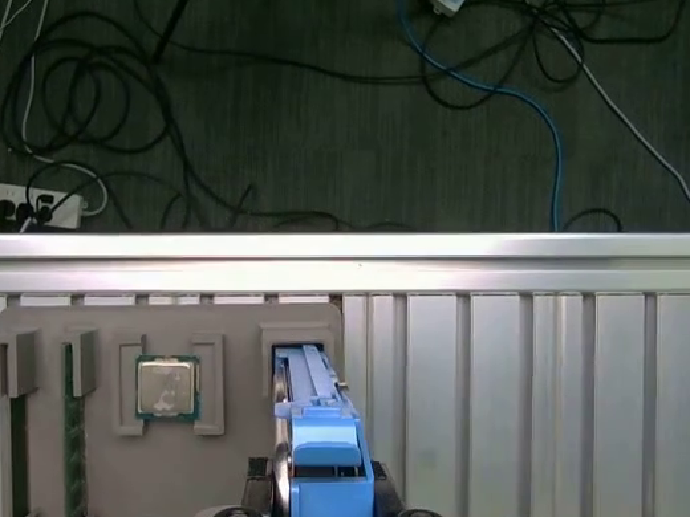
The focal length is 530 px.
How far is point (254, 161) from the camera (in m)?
1.160
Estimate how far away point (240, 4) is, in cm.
115.4
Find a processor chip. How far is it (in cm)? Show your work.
Location: (167, 387)
Edges: (167, 355), (167, 418)
Size in pixels = 418 - 355 = 63 px
True size ≈ 3.6 cm
Depth = focal length × true size / size in pixels = 530 × 3.6 / 63 = 30.3 cm
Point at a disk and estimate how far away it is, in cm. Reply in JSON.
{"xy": [312, 397], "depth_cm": 17.3}
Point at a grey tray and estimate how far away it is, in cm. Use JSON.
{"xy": [238, 328], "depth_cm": 31.8}
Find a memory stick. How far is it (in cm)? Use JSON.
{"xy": [72, 436], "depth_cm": 29.8}
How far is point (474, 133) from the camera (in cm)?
116.7
